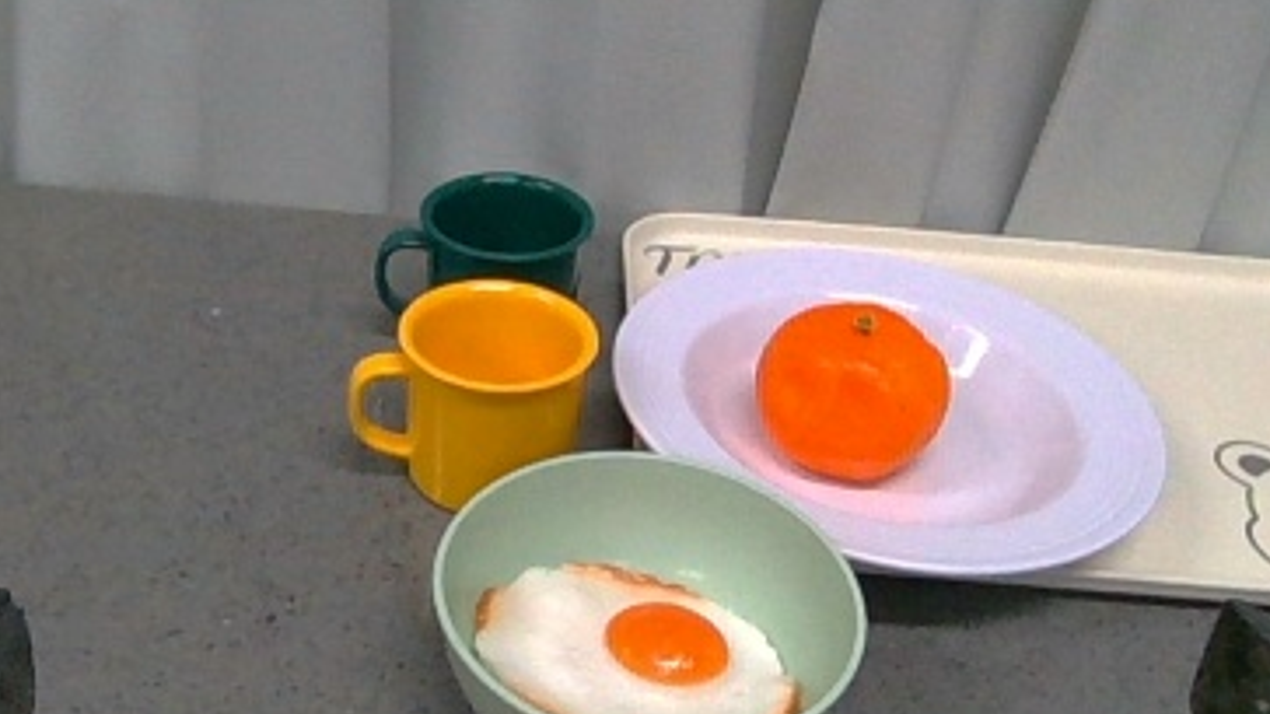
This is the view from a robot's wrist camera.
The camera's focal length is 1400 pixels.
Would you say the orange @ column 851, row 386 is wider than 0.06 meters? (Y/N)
Y
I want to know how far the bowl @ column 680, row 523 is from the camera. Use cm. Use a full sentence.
Looking through the camera, the bowl @ column 680, row 523 is about 49.3 centimeters away.
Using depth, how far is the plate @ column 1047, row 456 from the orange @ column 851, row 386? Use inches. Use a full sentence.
The straight-line distance between the plate @ column 1047, row 456 and the orange @ column 851, row 386 is 4.3 inches.
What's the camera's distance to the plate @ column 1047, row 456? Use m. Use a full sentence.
The estimated depth of the plate @ column 1047, row 456 from the camera is 0.592 meters.
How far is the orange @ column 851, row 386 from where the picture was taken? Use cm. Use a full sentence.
Along the camera's viewing axis, the orange @ column 851, row 386 is 55.0 centimeters out.
